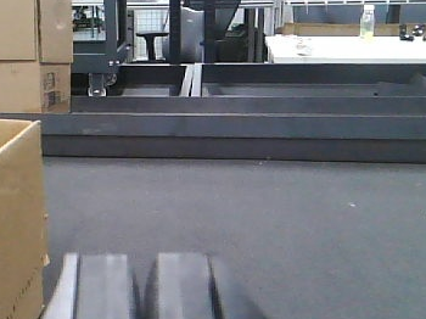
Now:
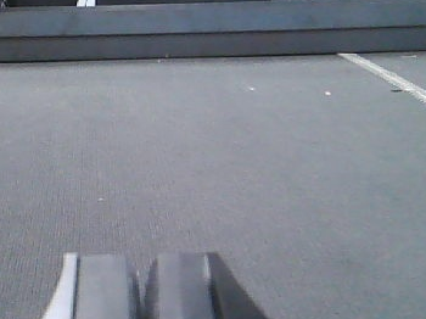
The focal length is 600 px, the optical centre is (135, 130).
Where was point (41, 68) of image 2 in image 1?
[151, 167]
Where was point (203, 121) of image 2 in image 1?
[302, 243]
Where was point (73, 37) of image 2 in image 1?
[181, 137]
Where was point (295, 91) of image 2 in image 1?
[396, 212]
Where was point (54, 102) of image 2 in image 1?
[162, 210]
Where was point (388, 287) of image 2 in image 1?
out of view
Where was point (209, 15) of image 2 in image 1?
[312, 122]
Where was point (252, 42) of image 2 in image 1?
[355, 148]
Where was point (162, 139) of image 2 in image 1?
[262, 263]
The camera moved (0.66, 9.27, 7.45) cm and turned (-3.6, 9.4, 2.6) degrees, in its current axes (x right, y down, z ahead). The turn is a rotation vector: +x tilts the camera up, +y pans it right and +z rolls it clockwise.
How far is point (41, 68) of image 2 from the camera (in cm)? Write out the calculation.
In image 1: (151, 167)
Lens distortion: small
With the camera's turn undone = (151, 167) rotated by (3.6, -9.4, -2.6) degrees = (53, 131)
Parallax in y = 131 - 68 = 63 px
Pixels from centre = 131 - 130 = 1 px
Depth = (focal length * move down - pixels from centre * move ahead) / parallax = (600 * 9.27 - 1 * 7.45) / 63 = (5562 - 7.45) / 63 = 5554.55 / 63 = 88.2 cm
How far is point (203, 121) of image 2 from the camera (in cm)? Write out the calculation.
In image 1: (302, 243)
Lens distortion: small
With the camera's turn undone = (302, 243) rotated by (3.6, -9.4, -2.6) degrees = (203, 196)
Parallax in y = 196 - 121 = 75 px
Pixels from centre = 196 - 130 = 66 px
Depth = (focal length * move down - pixels from centre * move ahead) / parallax = (600 * 9.27 - 66 * 7.45) / 75 = (5562 - 491.7) / 75 = 5070.3 / 75 = 67.6 cm
